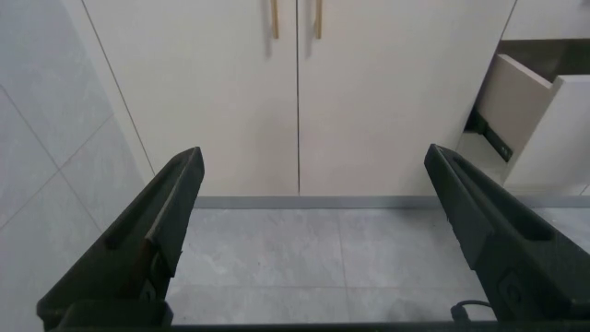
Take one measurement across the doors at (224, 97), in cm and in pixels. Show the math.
Actual size ≈ 39.0 cm
Endpoints: (124, 97), (296, 97)
Size in the image = 296 - 124 = 172 px
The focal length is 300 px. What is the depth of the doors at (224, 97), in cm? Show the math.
Distance from the camera = focal length · actual size / size in the image = 300 · 39.0 / 172 = 68.0 cm
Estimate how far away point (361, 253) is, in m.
0.875
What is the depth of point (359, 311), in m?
0.745
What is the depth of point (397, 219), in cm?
96.6
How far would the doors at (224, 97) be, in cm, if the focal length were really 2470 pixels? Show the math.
Distance from the camera = focal length · actual size / size in the image = 2470 · 39.0 / 172 = 560.1 cm
